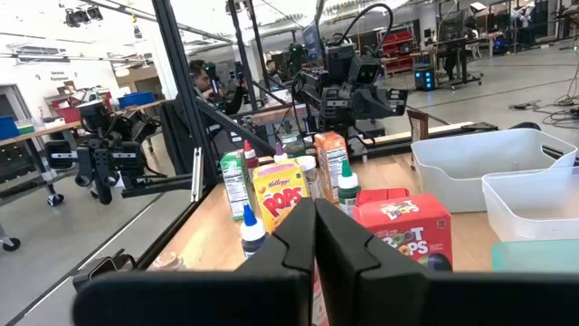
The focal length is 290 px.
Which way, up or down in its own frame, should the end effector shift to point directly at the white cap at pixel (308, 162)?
down
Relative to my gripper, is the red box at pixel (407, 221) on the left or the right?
right
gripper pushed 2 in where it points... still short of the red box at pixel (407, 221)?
yes
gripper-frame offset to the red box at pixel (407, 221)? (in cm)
8.6 right, then 7.4 down, then 11.0 forward
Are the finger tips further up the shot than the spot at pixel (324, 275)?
yes
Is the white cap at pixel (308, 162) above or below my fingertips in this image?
above
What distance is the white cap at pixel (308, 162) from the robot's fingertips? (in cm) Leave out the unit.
37.5
